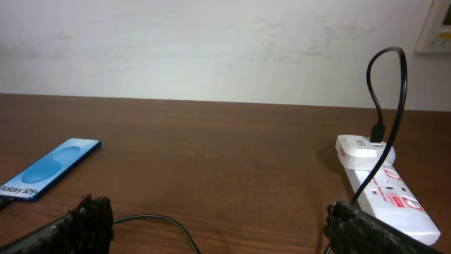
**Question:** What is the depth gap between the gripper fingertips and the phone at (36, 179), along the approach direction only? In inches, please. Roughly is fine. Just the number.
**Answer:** 9

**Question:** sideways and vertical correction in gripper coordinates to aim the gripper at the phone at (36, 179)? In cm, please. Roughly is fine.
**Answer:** 30 to the left, 15 down

